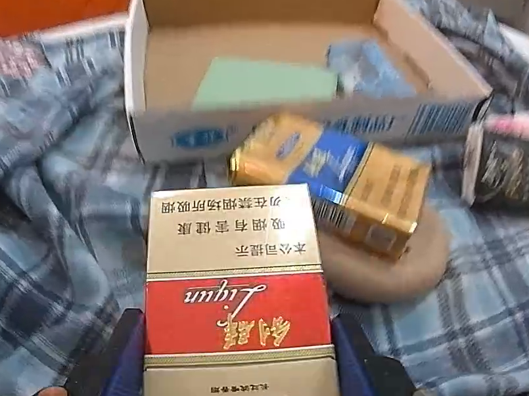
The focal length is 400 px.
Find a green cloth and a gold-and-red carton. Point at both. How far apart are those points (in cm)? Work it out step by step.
Green cloth: at (231, 81), depth ≈ 27.5 cm
Gold-and-red carton: at (238, 377), depth ≈ 10.4 cm
Offset across the image ≈ 14.0 cm
Depth offset = 27.5 - 10.4 = 17.1 cm
Total distance = sqrt(offset across the image^2 + depth offset^2) = sqrt(14.0^2 + 17.1^2) = 22.1 cm
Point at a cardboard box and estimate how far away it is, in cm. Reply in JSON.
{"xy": [180, 27], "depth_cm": 33.4}
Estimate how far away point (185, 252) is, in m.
0.12
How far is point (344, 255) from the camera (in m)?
0.17
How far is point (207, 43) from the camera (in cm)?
31.8
